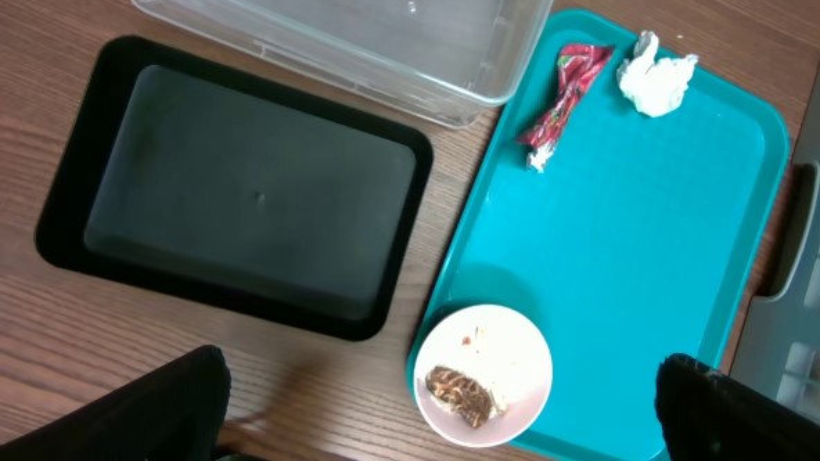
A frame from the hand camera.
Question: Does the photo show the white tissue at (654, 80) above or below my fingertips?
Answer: above

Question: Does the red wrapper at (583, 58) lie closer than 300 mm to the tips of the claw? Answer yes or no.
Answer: no

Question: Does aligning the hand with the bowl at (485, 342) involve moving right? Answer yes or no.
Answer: yes

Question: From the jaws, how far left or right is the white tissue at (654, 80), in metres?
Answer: 0.200 m to the right

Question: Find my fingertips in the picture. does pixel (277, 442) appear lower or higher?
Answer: lower

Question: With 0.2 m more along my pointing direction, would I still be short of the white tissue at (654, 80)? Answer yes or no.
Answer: yes

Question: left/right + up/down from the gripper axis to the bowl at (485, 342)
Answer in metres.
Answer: 0.038 m to the right, 0.214 m down

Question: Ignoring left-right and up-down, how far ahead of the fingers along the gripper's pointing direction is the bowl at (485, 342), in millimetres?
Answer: ~246 mm

